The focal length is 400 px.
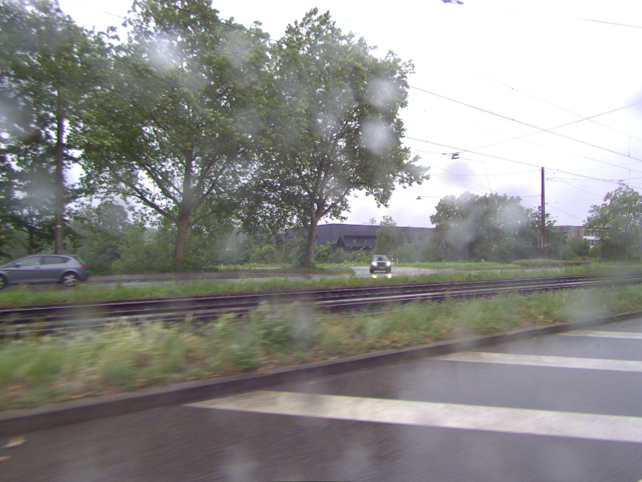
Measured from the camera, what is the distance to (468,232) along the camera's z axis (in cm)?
6389

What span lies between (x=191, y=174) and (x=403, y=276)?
65.4 feet

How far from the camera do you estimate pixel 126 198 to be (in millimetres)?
33216

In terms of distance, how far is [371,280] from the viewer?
15.6 metres

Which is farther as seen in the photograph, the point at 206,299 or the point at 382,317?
the point at 206,299

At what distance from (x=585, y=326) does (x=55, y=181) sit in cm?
2673

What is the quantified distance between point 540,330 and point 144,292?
31.8 feet

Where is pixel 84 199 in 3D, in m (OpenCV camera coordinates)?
(-16.80, -2.83, 27.62)

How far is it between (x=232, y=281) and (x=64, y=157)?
68.8 ft

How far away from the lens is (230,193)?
3389cm

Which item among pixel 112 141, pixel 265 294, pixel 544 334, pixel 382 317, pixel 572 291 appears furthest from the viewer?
pixel 112 141

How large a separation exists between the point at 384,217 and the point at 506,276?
54.8 meters

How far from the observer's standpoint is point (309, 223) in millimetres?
33208

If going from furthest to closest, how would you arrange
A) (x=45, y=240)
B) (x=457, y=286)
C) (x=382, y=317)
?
(x=45, y=240), (x=457, y=286), (x=382, y=317)

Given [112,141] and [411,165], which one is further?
[411,165]

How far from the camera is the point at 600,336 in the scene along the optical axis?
8.81 m

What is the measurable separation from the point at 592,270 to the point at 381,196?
65.4 ft

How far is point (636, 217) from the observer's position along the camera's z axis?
233ft

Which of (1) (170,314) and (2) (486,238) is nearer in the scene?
(1) (170,314)

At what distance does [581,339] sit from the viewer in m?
7.84

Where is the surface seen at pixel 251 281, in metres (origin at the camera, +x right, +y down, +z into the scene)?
(-2.32, 1.30, 13.06)

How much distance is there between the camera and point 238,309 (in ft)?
29.3

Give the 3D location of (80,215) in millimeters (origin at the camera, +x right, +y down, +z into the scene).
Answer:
(-16901, -1733, 27305)
